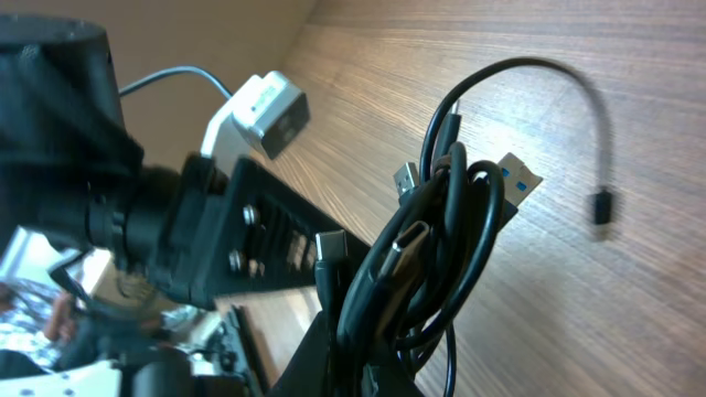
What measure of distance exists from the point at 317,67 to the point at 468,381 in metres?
0.561

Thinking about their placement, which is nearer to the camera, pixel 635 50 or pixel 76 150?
pixel 76 150

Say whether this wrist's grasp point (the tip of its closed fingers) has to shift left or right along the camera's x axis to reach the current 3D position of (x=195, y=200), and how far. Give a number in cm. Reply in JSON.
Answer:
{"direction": "left", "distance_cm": 7.2}

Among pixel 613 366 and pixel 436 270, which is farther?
pixel 613 366

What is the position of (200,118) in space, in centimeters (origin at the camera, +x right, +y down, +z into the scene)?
(-32.7, -17.3, 78.1)

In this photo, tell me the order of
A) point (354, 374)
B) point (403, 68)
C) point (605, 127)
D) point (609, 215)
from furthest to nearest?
point (403, 68) → point (605, 127) → point (609, 215) → point (354, 374)

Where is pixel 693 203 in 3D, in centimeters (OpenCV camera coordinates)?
(21.5, 0.4, 22.2)

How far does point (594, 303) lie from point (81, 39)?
330 millimetres

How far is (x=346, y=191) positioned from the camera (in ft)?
1.536

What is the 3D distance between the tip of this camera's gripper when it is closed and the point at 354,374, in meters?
0.015

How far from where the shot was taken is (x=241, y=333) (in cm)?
49.5

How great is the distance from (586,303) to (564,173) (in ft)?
0.329

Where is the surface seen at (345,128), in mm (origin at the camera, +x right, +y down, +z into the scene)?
(-5, -101, 521)

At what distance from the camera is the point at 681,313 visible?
0.684 ft

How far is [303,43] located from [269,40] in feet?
0.270

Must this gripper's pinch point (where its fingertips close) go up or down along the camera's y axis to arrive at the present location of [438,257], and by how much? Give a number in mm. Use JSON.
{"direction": "up", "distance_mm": 18}

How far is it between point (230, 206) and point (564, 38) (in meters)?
0.336

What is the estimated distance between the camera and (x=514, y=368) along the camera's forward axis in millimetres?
259

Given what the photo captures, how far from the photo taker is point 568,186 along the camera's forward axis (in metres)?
0.277

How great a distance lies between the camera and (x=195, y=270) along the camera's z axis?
0.503 ft

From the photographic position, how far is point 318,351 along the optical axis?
2.73 inches

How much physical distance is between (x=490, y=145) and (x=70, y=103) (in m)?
0.318

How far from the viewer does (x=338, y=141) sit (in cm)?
52.4

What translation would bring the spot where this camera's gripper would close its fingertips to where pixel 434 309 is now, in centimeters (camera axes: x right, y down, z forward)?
(2.4, -0.3, 0.7)

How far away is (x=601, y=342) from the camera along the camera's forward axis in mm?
229

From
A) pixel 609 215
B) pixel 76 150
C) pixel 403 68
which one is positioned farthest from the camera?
pixel 403 68
